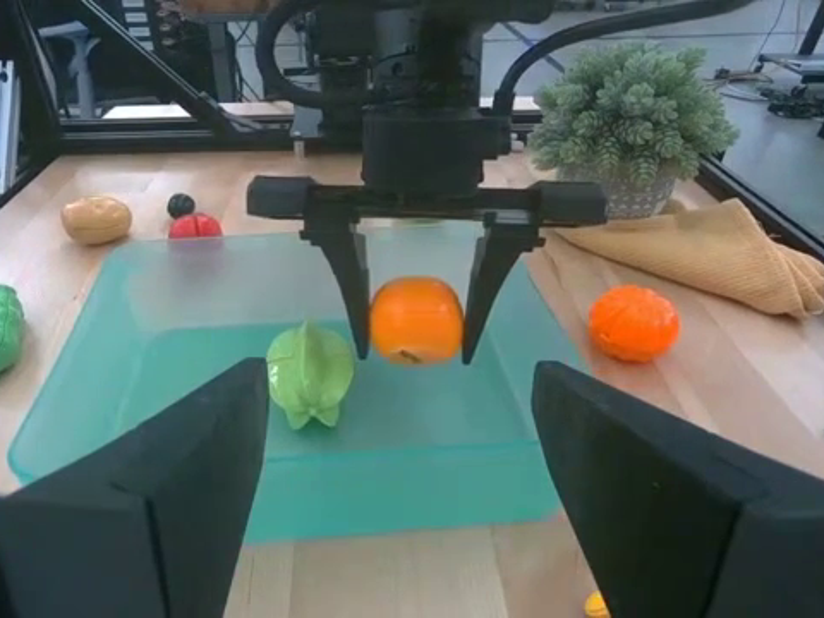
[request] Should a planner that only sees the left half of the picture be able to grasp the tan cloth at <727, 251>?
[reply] no
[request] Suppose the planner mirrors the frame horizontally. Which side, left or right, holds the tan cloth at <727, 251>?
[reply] left
